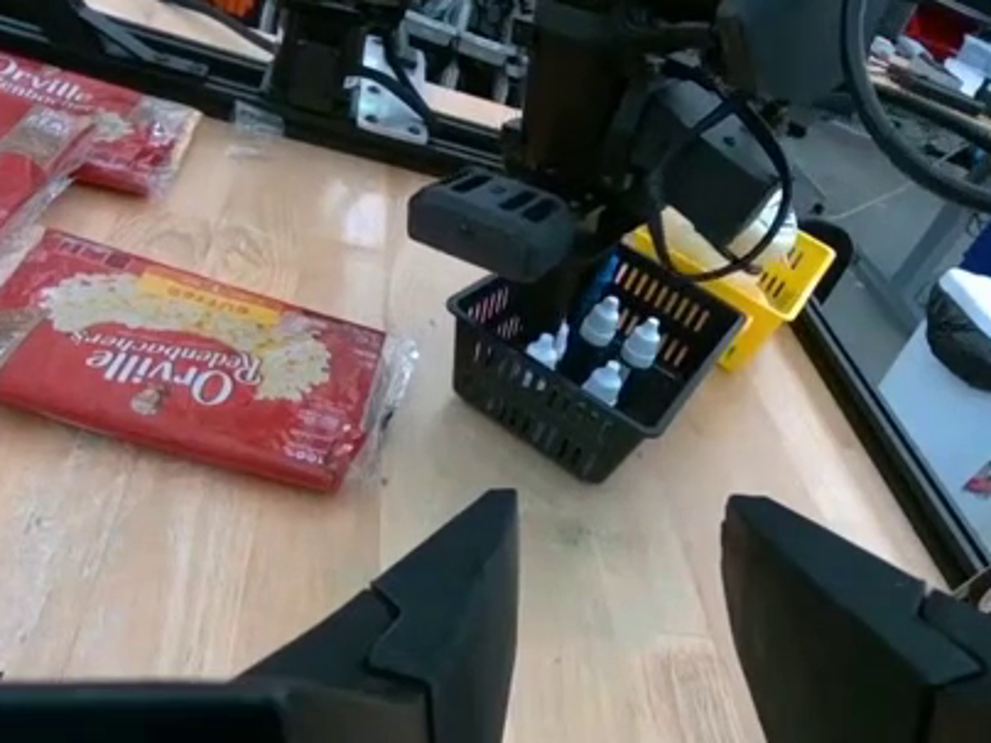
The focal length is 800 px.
**Question:** How far off is the yellow basket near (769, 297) from whoever took this picture? Roughly is fine. Write numbers in words.
**Answer:** Fifty centimetres.

**Question:** What's the lateral misalignment of the yellow basket relative to the jaws? Roughly is fine. Write numbers in words.
**Answer:** Thirteen centimetres to the right.

